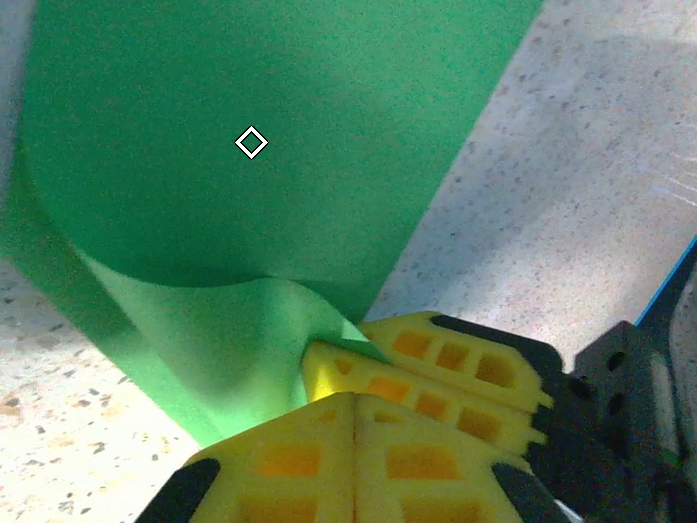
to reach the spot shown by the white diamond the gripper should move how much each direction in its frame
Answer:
left 0.021m / up 0.055m / forward 0.019m
